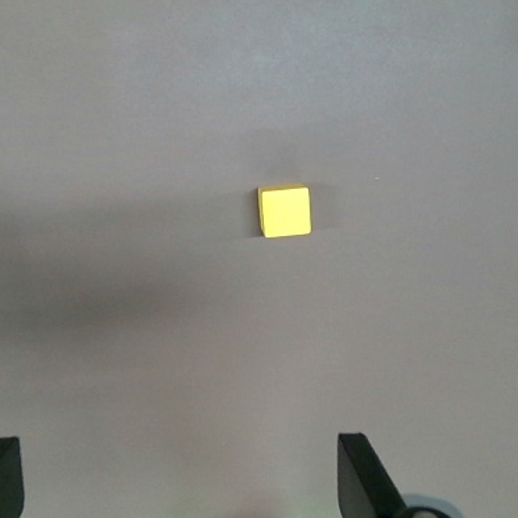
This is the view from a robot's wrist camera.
Which direction and how far sideways to align the fingertips with the yellow block, in centimetres? Use signs: + is right.
9
Which one, up or down in the camera frame, makes the tool point straight at the yellow block?
up
how far do the fingers have to go forward to get to the yellow block
(in centimetres)
41
